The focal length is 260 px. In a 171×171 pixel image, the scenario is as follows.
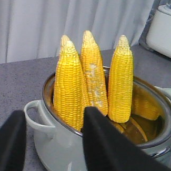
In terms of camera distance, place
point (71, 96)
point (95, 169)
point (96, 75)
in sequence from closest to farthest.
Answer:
point (95, 169)
point (71, 96)
point (96, 75)

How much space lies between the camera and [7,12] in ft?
2.360

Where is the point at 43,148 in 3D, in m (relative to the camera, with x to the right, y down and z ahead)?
(-0.073, 0.108, 0.452)

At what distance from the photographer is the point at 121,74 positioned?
0.522m

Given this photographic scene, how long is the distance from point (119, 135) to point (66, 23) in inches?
30.71

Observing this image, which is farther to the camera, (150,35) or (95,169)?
(150,35)

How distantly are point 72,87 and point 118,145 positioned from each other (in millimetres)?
339

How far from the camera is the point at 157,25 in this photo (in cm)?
102.3

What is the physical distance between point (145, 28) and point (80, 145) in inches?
31.06

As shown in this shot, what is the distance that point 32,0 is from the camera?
723mm

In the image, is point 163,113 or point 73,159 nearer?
point 73,159

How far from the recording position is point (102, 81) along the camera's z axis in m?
0.541

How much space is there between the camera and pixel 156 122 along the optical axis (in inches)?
20.33

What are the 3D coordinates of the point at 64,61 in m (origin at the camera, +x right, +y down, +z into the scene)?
(-0.033, -0.039, 0.417)

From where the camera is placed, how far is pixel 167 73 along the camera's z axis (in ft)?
3.088

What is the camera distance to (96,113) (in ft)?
0.385

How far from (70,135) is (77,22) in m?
0.579

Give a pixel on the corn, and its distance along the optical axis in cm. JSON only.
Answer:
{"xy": [69, 82], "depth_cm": 42.5}
